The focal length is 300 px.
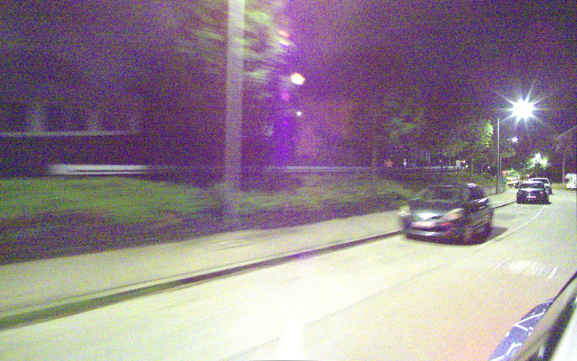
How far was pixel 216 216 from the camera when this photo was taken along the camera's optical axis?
856 centimetres

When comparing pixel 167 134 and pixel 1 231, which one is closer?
pixel 1 231

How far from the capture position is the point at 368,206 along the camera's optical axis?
13.2 m

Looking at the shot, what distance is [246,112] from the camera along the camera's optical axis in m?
10.3

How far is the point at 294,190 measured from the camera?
39.7 feet

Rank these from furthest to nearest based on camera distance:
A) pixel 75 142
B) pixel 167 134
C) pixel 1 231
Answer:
1. pixel 167 134
2. pixel 75 142
3. pixel 1 231

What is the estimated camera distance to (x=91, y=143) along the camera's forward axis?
16894 millimetres

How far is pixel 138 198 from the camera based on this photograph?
834 centimetres

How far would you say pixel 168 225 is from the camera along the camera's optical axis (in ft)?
24.2

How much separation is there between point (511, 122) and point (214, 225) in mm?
41933

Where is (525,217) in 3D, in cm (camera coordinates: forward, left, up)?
(1220, -986, -159)

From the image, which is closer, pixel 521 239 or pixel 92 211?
pixel 92 211

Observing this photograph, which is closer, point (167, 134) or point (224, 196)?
point (224, 196)

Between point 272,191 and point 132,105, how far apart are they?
11689mm

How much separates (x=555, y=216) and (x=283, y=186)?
1141 centimetres

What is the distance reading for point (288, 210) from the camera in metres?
10.5

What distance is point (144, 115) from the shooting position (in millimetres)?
22536

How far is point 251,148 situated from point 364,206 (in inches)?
530

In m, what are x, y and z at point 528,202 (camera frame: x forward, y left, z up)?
(20.51, -16.76, -1.66)

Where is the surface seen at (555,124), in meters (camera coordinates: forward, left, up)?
(70.32, -63.91, 11.97)

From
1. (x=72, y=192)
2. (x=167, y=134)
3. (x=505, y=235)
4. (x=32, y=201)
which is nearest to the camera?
(x=32, y=201)

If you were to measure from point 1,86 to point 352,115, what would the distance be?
59.1 feet

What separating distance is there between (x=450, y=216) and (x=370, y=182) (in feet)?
31.9
